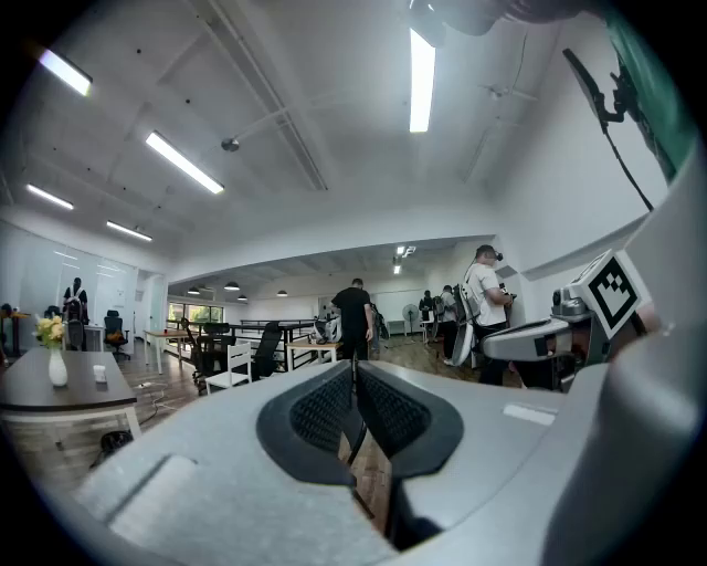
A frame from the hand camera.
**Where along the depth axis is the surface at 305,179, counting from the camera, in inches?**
I'd say 111.1 inches.

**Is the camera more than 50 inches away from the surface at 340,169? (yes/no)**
Yes.

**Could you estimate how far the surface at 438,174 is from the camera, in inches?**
Roughly 96.9 inches.

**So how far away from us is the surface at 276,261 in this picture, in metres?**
It's about 2.922 metres away.

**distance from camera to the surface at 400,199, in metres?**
That's 2.595 metres.

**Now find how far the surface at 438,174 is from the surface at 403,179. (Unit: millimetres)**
Just about 625 millimetres.

